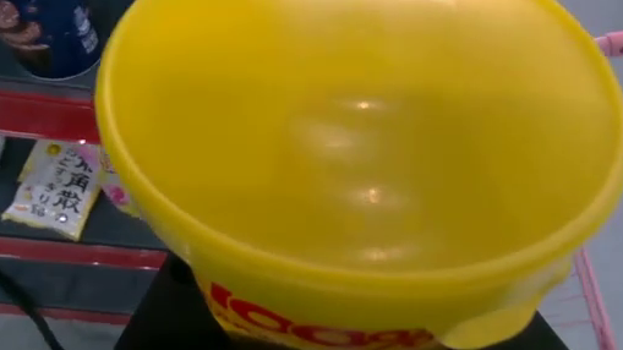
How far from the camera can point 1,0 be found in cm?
24.2

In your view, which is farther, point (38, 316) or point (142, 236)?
point (38, 316)

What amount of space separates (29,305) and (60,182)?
0.517m

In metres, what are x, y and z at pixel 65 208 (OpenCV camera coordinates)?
(-0.419, 0.058, 0.667)

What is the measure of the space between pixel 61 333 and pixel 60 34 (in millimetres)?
1029

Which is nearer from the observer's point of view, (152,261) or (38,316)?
(152,261)

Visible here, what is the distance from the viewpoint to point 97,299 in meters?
1.002

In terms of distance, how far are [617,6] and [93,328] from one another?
109.99 inches

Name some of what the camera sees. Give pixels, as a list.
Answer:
- yellow lid [366,142]

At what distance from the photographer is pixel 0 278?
3.236 feet

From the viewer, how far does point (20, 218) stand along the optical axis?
651mm

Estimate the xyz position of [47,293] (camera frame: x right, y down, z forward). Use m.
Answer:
(-0.671, 0.301, 0.988)

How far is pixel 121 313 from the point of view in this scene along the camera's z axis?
3.289 feet

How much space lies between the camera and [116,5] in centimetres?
35.9

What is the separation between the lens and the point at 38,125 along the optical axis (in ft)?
1.068

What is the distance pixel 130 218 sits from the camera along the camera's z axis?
2.284 feet

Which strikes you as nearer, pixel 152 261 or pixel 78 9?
pixel 78 9

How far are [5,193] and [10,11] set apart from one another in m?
0.568
